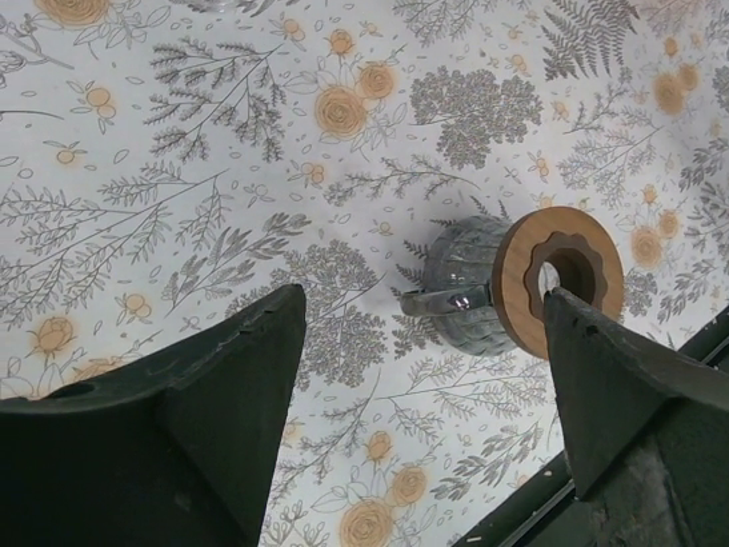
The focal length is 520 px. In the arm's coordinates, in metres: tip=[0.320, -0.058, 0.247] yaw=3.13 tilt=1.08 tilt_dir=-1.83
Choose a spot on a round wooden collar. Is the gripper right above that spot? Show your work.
Round wooden collar: pixel (564, 236)
Going straight down, the gripper lands at: (281, 308)
Gap right in the image ~ 0.156 m
Gap up in the image ~ 0.047 m
Image right, in the arm's axes = (cos(yaw), sin(yaw)) = (cos(3.13), sin(3.13)) = (-1.000, 0.012)
Image up, in the arm's axes = (-sin(yaw), cos(yaw)) = (-0.012, -1.000)
Move = gap right * image right + gap up * image up = 0.156 * (-1.000, 0.012) + 0.047 * (-0.012, -1.000) = (-0.157, -0.045) m
New position = tip + move = (0.320, -0.058) + (-0.157, -0.045) = (0.163, -0.103) m
Length of the move = sqrt((-0.157)**2 + (-0.045)**2) = 0.163 m
Lined up (within 0.02 m)? 0.163 >= 0.02, so no
